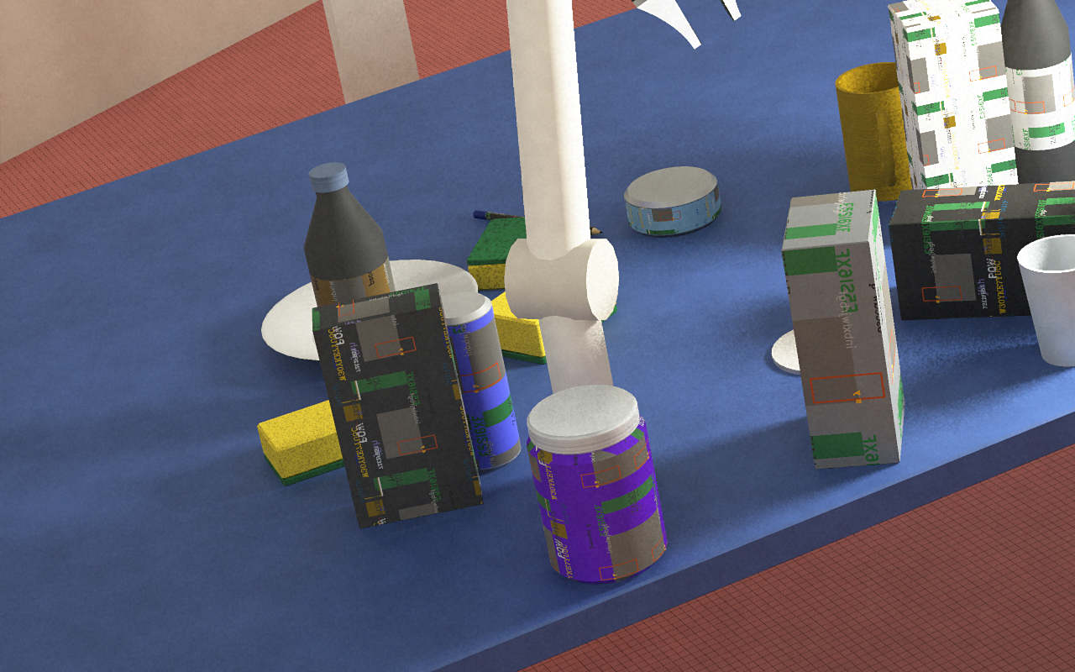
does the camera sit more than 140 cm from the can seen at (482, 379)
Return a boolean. True
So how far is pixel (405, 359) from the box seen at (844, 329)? 32 cm.
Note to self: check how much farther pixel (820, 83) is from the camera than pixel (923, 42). 46 cm.
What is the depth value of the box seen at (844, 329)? 202 cm.
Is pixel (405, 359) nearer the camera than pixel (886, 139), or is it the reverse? Pixel (405, 359).
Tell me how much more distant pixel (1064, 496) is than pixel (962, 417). 138 cm.
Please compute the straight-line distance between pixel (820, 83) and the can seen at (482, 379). 77 cm.
